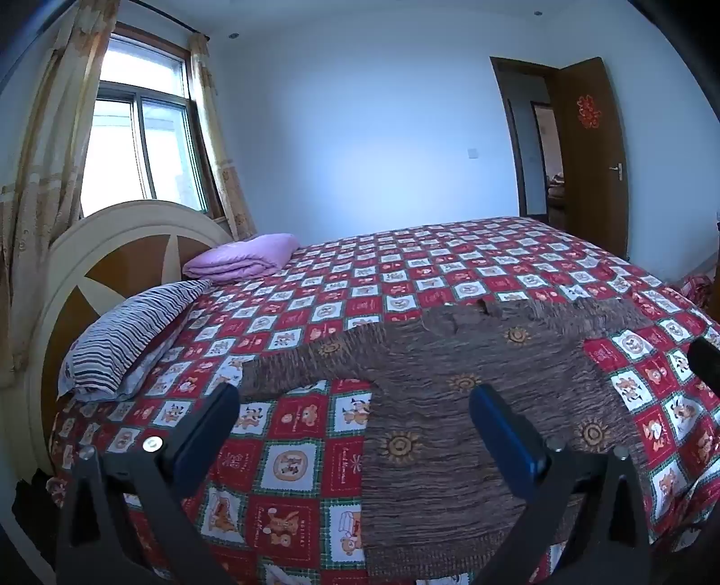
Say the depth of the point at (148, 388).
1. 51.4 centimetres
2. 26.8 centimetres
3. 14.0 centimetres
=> 1.
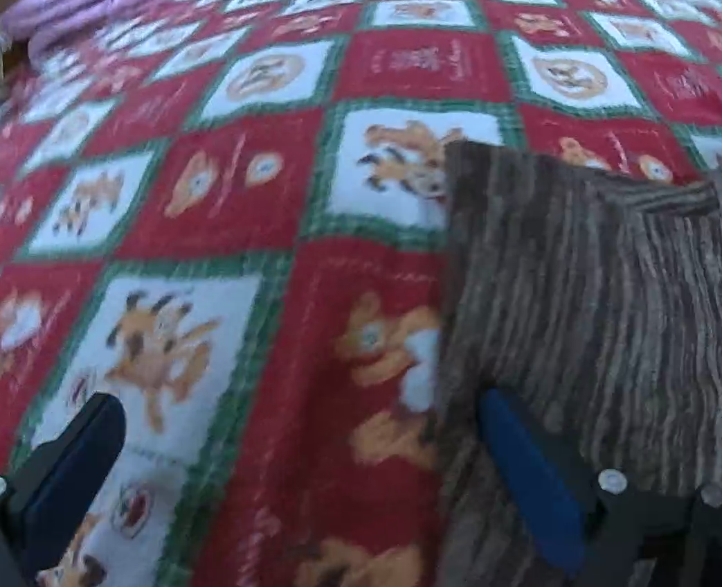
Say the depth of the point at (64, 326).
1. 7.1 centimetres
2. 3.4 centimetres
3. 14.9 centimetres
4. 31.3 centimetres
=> 3.
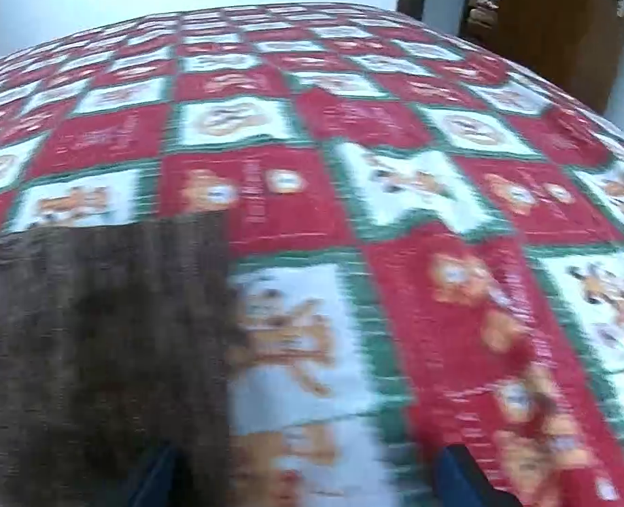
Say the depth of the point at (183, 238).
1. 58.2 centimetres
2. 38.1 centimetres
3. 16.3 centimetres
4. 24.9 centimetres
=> 3.
